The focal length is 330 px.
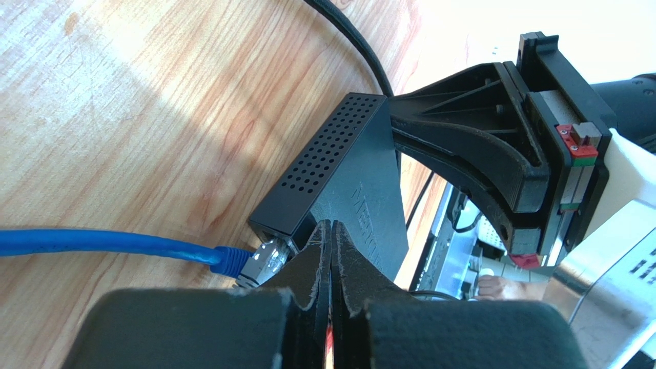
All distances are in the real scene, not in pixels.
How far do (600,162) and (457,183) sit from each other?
0.234ft

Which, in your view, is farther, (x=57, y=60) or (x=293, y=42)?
(x=293, y=42)

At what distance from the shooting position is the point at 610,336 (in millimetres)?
88

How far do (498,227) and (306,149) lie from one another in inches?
4.06

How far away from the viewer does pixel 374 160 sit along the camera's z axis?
0.189 meters

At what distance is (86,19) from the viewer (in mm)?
82

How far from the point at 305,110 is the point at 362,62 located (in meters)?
0.063

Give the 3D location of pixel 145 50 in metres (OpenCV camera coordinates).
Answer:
(-0.054, -0.040, 0.095)

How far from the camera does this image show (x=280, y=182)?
0.155m

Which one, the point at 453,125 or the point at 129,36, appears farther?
the point at 453,125

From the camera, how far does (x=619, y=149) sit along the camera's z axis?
0.371ft

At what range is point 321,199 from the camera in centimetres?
14.8

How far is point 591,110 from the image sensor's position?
127 mm

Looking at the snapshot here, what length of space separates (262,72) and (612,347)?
0.478 feet

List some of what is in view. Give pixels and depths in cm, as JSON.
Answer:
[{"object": "box", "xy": [362, 192], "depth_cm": 18.3}]

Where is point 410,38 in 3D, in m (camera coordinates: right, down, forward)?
(0.061, -0.117, 0.258)

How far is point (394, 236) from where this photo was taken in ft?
0.818
